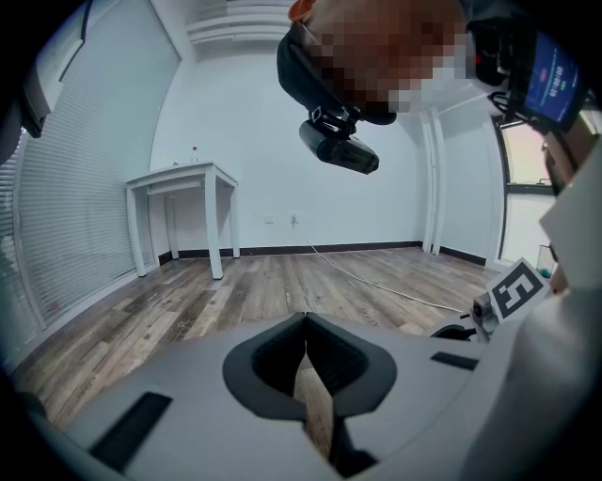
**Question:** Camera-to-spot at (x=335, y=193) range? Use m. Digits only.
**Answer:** 1.479

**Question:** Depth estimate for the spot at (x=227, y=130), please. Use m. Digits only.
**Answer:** 1.123

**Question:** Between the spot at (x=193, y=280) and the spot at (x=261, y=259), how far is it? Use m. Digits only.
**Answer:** 0.611

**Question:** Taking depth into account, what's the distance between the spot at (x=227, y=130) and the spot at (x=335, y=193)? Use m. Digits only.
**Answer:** 1.331

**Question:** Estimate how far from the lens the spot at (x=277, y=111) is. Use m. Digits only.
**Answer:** 1.175

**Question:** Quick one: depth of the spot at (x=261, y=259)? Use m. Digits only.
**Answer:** 1.301

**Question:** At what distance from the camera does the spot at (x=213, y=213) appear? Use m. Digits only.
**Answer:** 0.781

